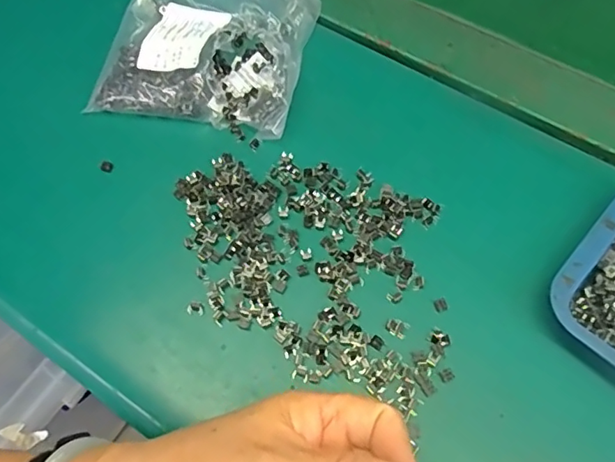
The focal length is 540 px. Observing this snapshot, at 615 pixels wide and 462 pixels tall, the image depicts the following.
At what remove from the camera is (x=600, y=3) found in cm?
41.9

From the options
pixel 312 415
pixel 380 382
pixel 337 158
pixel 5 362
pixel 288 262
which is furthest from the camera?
pixel 5 362

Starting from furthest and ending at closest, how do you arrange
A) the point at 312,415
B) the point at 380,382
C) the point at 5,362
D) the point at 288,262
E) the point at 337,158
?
1. the point at 5,362
2. the point at 337,158
3. the point at 288,262
4. the point at 380,382
5. the point at 312,415

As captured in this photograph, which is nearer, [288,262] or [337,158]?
[288,262]

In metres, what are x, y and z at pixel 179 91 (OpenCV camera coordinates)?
(-0.089, -0.097, 0.371)

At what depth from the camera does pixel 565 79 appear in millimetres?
383

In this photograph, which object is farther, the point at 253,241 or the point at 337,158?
the point at 337,158

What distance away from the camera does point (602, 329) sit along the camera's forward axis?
303 millimetres

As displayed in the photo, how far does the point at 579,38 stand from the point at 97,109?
1.190 feet

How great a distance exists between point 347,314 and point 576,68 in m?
0.253

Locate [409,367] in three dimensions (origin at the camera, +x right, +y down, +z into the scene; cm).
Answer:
(5.6, 7.5, 30.0)

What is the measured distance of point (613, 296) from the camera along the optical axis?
31.0 centimetres

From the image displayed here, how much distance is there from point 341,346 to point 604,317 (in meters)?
0.149

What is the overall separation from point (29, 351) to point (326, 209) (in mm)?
504

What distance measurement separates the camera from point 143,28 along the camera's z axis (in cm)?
39.8

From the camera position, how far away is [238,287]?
32.3 cm

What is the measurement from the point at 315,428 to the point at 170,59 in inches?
10.55

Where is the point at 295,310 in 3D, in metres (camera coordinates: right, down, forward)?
(-0.007, 0.047, 0.317)

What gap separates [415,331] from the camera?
312 mm

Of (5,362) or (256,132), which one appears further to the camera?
(5,362)

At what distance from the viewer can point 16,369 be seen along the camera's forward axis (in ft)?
2.144

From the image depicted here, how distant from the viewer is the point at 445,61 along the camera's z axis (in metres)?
0.398

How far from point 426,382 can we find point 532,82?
0.747 feet
